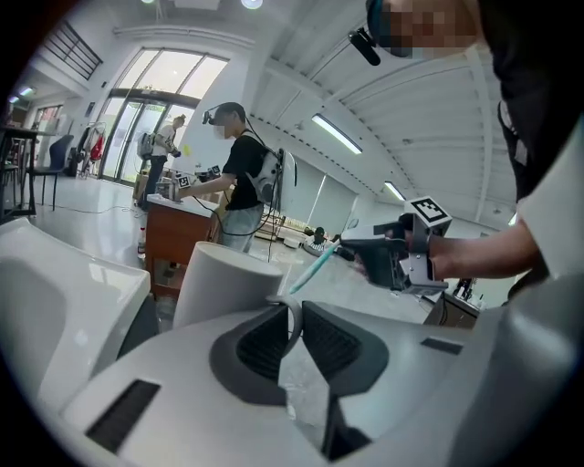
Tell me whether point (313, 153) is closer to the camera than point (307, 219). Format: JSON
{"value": true}

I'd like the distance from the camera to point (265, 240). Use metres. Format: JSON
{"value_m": 3.69}

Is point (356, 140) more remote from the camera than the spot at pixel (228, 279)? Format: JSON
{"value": true}

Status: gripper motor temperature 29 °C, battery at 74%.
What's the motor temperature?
29 °C.

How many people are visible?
Three people are visible.

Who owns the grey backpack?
I can't tell who owns the backpack from the photo.

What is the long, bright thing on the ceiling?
A light fixture.

